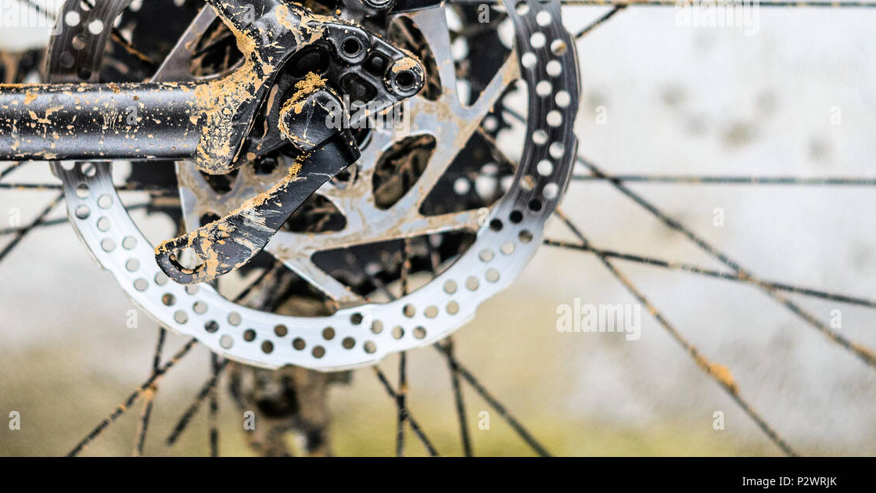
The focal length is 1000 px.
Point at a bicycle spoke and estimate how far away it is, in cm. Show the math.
Location: (688, 346)
Endpoints: (556, 211), (794, 455)
Size in pixels = √((794 − 556)² + (455 − 211)²) = 341 px
Actual size ≈ 11.4 cm
Depth = focal length × actual size / size in pixels = 1000 × 11.4 / 341 = 33.4 cm
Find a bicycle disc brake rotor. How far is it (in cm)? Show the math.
Location: (370, 221)
Endpoints: (73, 221), (577, 102)
Size in pixels = √((577 − 73)² + (221 − 102)²) = 518 px
Actual size ≈ 15.1 cm
Depth = focal length × actual size / size in pixels = 1000 × 15.1 / 518 = 29.2 cm
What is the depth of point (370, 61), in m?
0.266
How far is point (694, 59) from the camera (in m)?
0.417
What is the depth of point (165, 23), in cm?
31.7
